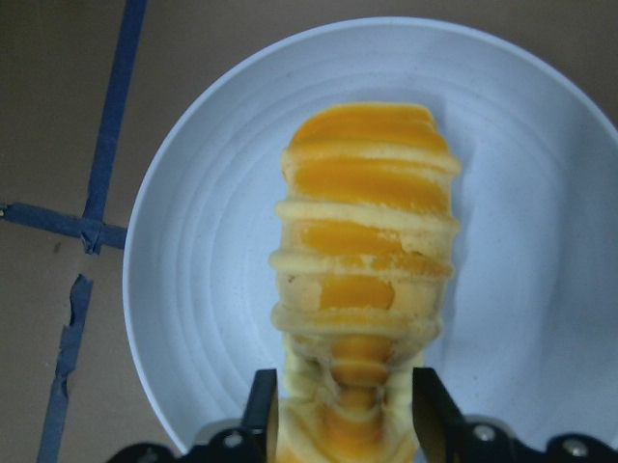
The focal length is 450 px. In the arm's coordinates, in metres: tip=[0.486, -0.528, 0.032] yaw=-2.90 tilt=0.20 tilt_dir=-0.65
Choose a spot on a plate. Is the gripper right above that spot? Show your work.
Plate: pixel (524, 354)
Going straight down, the gripper lands at: (345, 396)
Gap right in the image ~ 0.071 m
Gap up in the image ~ 0.009 m
Image right, in the arm's axes = (cos(yaw), sin(yaw)) = (cos(-2.90), sin(-2.90)) = (-0.971, -0.239)
Image up, in the arm's axes = (-sin(yaw), cos(yaw)) = (0.239, -0.971)
Move = gap right * image right + gap up * image up = 0.071 * (-0.971, -0.239) + 0.009 * (0.239, -0.971) = (-0.067, -0.026) m
Goal = tip + move = (0.486, -0.528) + (-0.067, -0.026) = (0.419, -0.554) m
Distance to move = sqrt((-0.067)**2 + (-0.026)**2) = 0.072 m
Lined up (within 0.02 m)? 0.072 >= 0.02, so no
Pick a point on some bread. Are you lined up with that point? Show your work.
Bread: pixel (361, 262)
Going straight down, the gripper lands at: (345, 396)
Gap right in the image ~ 0.007 m
Gap up in the image ~ 0.048 m
Image right, in the arm's axes = (cos(yaw), sin(yaw)) = (cos(-2.90), sin(-2.90)) = (-0.971, -0.239)
Image up, in the arm's axes = (-sin(yaw), cos(yaw)) = (0.239, -0.971)
Move = gap right * image right + gap up * image up = 0.007 * (-0.971, -0.239) + 0.048 * (0.239, -0.971) = (0.005, -0.048) m
Goal = tip + move = (0.486, -0.528) + (0.005, -0.048) = (0.491, -0.576) m
Distance to move = sqrt(0.005**2 + (-0.048)**2) = 0.048 m
Lined up (within 0.02 m)? 0.048 >= 0.02, so no
